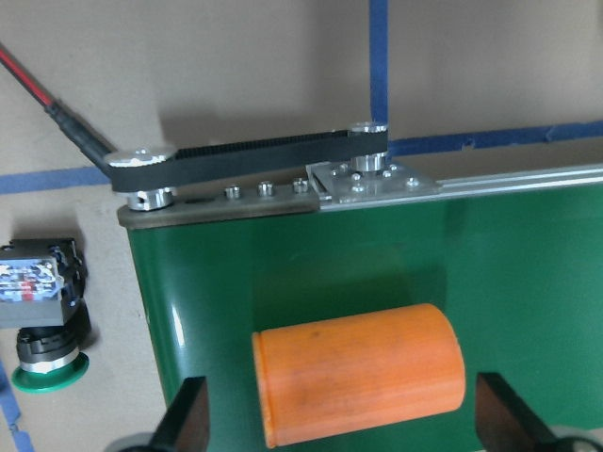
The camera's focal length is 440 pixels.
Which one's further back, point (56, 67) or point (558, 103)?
I think point (558, 103).
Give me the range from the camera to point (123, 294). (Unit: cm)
It's 25.8 cm away.
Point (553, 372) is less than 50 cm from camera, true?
Yes
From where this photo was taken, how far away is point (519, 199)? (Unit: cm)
Around 19.3 cm.
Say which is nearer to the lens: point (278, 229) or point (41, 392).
Point (278, 229) is closest.
